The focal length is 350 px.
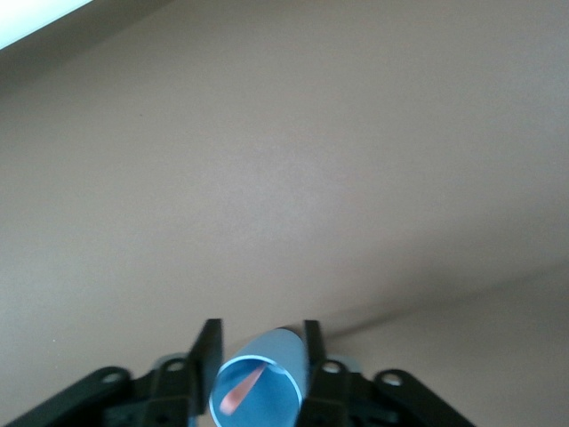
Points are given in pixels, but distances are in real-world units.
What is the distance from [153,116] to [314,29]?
0.686ft

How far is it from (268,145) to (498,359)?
0.319m

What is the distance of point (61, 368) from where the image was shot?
44.0 centimetres

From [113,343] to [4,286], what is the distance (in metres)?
0.179

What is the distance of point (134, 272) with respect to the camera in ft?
1.365

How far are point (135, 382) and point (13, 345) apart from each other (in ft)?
1.569

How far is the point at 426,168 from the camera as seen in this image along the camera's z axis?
0.346 metres

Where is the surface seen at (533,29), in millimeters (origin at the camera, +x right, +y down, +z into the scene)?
(234, -175, 324)

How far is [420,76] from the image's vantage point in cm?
34.6

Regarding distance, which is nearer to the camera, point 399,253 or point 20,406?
point 399,253

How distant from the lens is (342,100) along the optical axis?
362mm

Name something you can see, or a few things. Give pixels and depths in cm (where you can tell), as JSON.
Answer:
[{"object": "cup", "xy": [271, 365]}, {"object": "chopstick", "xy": [239, 391], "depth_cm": 28.5}]

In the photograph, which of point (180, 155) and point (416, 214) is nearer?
point (416, 214)

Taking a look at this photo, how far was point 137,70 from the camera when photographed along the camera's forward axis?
411mm

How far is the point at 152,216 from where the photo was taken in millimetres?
410

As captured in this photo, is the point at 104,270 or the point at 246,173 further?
the point at 104,270

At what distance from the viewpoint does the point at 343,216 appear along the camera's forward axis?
0.364 metres

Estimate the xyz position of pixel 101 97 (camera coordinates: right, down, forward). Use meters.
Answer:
(-0.229, -0.146, 0.423)
